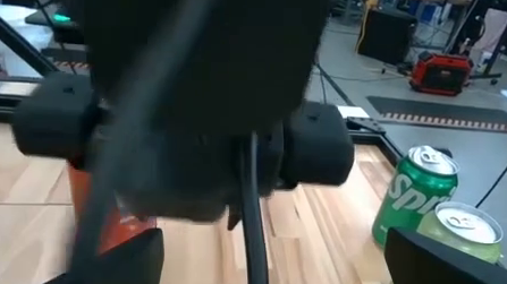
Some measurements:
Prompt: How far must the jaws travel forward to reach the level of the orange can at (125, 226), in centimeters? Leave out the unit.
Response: 17.2

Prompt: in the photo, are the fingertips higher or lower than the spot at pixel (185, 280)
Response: higher

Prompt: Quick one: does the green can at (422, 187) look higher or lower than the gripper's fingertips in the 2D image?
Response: higher

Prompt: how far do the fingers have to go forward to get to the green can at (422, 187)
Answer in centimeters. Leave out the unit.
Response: 26.4

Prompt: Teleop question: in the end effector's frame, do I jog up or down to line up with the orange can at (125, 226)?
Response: down

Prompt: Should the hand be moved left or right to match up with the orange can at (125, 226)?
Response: left

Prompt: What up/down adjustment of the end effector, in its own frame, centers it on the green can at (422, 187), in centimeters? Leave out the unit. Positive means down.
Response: 9.0

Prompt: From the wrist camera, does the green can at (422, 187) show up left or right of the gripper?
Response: right

